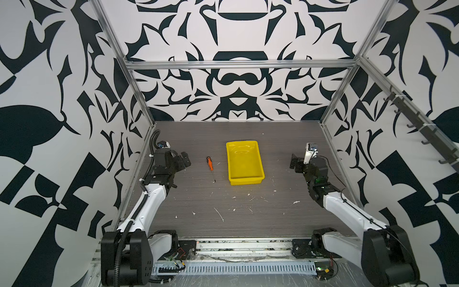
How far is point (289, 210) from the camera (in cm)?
86.3
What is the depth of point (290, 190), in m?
0.93
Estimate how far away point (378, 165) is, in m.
0.82
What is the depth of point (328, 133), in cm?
123.3
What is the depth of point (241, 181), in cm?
92.1
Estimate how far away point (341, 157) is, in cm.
110.3
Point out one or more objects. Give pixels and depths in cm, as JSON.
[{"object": "orange handled screwdriver", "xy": [210, 165], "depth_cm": 100.3}, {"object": "yellow plastic bin", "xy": [245, 164], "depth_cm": 102.5}]
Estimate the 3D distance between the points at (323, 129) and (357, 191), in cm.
44.1
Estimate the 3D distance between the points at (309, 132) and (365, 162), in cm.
38.2
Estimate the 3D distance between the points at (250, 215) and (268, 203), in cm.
10.5
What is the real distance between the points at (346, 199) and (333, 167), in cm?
51.8
